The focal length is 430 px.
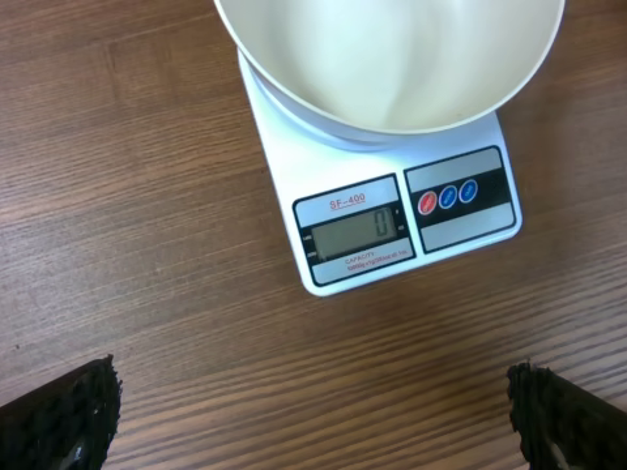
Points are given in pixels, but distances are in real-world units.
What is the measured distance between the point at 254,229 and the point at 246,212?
12mm

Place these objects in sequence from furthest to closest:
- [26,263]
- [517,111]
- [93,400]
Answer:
[517,111]
[26,263]
[93,400]

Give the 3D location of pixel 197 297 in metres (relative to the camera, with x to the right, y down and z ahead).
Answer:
(-0.073, 0.039, 0.270)

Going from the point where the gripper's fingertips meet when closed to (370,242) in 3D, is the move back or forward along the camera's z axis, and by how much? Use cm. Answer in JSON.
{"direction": "forward", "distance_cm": 16.8}

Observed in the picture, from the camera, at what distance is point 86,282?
0.864ft

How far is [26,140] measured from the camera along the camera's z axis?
265mm

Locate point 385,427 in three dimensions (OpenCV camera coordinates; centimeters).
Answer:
(4.8, 12.7, 27.6)

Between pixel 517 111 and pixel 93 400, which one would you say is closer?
pixel 93 400

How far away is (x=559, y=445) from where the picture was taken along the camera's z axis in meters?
0.081

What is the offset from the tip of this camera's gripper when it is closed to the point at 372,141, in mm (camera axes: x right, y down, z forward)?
(30, -83, 126)

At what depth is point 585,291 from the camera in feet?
0.971

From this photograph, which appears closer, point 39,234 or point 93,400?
point 93,400

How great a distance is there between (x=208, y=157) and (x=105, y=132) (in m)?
0.066

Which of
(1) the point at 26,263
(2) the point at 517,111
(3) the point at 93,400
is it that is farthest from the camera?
(2) the point at 517,111

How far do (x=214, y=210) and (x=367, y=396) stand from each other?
0.513 feet

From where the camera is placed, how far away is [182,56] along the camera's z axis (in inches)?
10.95

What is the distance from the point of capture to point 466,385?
0.283m

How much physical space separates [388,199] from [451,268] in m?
0.070

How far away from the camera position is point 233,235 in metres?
0.274

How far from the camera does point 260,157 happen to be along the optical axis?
27.9 centimetres

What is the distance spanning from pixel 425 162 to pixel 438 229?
1.69 inches

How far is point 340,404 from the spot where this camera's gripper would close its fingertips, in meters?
0.195

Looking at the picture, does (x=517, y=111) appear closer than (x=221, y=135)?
No

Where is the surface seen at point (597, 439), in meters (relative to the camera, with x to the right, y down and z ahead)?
(0.048, 0.034, 0.069)

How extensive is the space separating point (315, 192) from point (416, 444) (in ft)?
0.587

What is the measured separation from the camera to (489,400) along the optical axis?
0.933 feet

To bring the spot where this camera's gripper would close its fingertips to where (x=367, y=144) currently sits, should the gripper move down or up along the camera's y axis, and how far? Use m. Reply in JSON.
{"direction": "up", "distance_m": 0.087}
